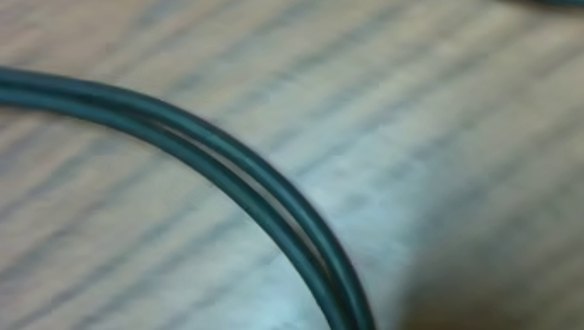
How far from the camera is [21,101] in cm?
12.7

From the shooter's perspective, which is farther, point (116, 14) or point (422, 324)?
point (116, 14)

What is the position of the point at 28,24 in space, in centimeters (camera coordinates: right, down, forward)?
(-5.8, -3.1, 13.4)

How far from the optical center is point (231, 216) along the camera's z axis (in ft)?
0.370

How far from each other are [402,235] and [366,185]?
0.48 inches

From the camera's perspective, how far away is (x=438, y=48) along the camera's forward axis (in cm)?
11.3

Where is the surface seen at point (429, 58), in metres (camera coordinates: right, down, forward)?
(0.029, -0.022, 0.112)

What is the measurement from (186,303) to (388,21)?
70 millimetres

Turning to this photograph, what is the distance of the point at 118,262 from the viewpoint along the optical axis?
11.5 cm

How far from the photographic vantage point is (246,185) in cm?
11.3

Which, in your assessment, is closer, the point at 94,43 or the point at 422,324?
the point at 422,324

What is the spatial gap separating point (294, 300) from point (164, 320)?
0.026 meters

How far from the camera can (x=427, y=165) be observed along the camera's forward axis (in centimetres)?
10.7

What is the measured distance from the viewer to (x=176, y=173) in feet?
0.385

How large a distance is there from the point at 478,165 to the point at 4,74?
4.04 inches

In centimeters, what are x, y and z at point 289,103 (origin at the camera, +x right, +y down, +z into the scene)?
(0.0, -1.3, 11.6)

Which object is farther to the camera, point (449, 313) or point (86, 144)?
point (86, 144)

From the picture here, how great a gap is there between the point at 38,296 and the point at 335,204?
2.44 inches

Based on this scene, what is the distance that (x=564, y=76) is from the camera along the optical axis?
4.16 inches

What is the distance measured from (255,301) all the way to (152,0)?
0.229 ft

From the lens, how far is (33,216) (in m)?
0.122
